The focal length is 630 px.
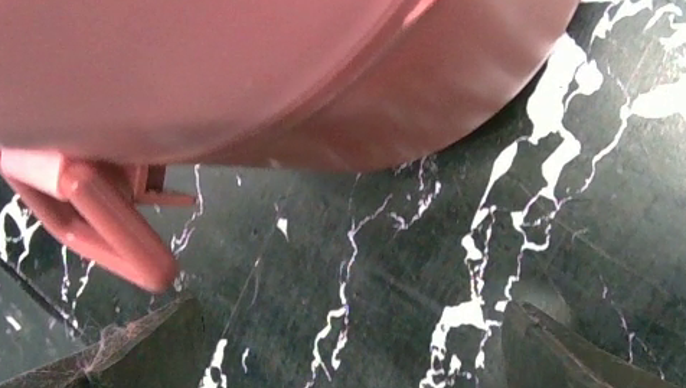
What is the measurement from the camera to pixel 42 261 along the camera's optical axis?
0.295m

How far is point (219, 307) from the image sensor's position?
24.1 cm

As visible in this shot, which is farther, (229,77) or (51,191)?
(51,191)

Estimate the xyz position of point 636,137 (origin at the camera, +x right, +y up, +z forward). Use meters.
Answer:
(0.080, 0.015, 0.167)

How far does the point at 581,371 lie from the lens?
93 millimetres

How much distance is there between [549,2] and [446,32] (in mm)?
53

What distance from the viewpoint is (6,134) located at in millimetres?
84

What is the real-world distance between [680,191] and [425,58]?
0.091 meters

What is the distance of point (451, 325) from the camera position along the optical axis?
0.193 m

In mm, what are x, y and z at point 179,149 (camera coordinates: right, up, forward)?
(-27, 7, 107)

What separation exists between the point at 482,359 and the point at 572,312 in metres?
0.032

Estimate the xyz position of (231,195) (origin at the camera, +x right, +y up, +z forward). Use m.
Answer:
(-0.042, -0.001, 0.239)

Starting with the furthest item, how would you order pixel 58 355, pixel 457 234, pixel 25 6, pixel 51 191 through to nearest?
pixel 58 355 > pixel 457 234 > pixel 51 191 > pixel 25 6

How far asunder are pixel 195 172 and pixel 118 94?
0.557 feet

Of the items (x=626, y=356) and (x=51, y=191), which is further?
(x=626, y=356)

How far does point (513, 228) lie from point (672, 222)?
1.70 inches

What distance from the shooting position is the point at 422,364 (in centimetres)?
19.8

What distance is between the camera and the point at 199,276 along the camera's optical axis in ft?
0.808

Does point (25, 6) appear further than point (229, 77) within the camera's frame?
No

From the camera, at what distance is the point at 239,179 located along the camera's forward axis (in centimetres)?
23.7

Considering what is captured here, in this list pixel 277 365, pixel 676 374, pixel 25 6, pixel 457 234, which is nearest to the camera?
pixel 25 6

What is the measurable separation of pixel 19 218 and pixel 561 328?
26.9 centimetres

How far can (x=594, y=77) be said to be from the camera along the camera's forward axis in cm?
17.3
